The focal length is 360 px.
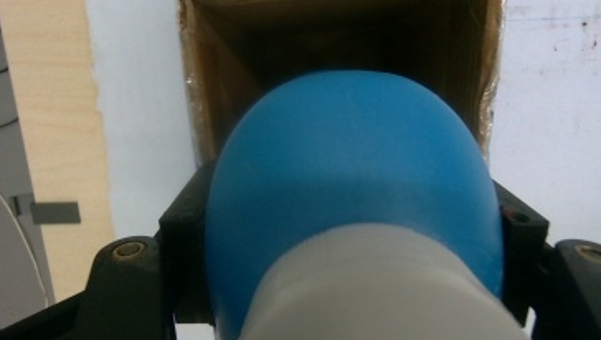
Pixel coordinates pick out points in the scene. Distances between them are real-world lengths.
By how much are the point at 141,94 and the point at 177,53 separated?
0.047 meters

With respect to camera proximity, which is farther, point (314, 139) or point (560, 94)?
point (560, 94)

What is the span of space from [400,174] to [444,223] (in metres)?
0.013

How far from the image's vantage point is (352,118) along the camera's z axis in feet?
0.248

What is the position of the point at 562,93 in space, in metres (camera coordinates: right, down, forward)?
(0.200, -0.059, 0.270)

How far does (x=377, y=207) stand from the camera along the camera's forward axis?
0.068 m

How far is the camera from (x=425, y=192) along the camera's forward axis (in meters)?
0.071

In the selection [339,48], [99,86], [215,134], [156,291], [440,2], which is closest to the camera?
[156,291]

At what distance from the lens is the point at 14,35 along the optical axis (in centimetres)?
30.6

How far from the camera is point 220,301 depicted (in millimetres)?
75

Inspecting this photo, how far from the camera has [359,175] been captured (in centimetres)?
7.0

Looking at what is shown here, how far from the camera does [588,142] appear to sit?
0.278 m

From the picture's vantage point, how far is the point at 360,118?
0.076 meters

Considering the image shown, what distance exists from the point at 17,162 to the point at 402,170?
1329mm

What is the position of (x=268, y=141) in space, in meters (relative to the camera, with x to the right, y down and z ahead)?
(-0.007, -0.006, 0.076)

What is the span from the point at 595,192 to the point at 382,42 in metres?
0.213

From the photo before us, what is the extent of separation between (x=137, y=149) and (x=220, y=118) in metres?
0.208

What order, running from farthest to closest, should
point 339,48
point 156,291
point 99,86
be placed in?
point 99,86, point 339,48, point 156,291

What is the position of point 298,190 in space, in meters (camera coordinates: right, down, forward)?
(0.000, 0.004, 0.070)

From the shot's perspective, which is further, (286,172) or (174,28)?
(174,28)

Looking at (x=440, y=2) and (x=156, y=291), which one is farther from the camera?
(x=440, y=2)

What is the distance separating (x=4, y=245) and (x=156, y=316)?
1445 millimetres

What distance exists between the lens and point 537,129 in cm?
27.7
